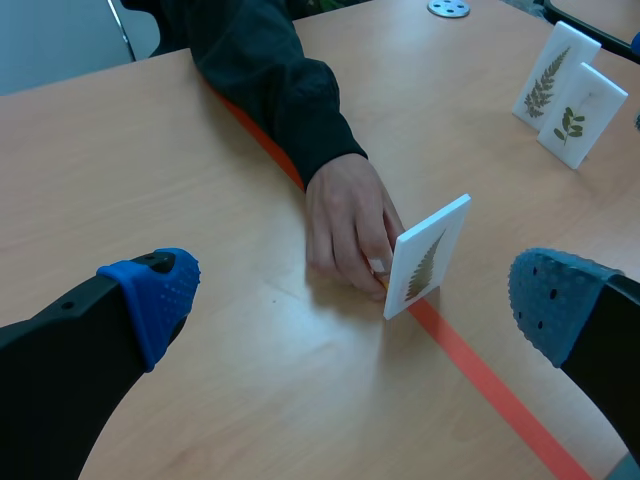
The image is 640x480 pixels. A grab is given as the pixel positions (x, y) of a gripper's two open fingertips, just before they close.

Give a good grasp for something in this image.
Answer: [[376, 270], [472, 224]]

